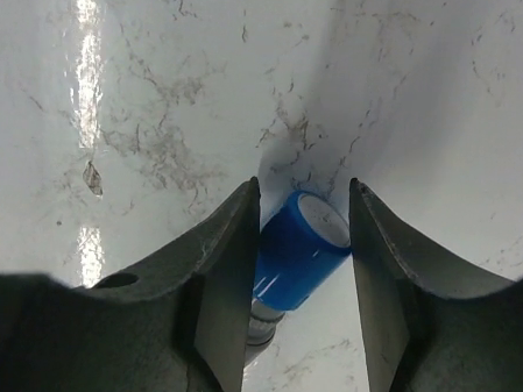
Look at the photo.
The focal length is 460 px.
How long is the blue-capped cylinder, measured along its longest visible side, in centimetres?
3.8 cm.
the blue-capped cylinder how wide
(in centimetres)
2.4 cm.
